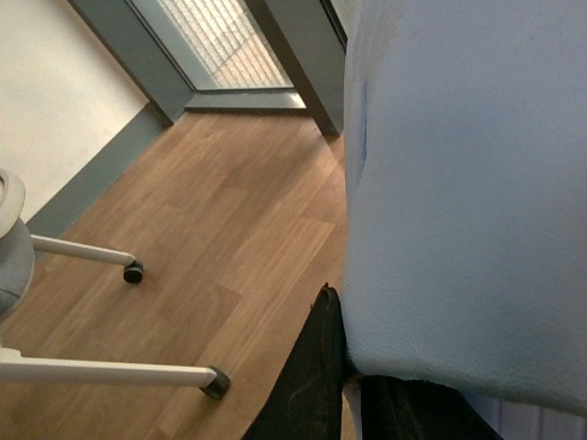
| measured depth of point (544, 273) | 6.4 cm |
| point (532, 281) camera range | 6.4 cm |
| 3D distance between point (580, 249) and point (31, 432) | 126.9 cm |
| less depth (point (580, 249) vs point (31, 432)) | point (580, 249) |
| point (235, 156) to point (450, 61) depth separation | 140.0 cm |
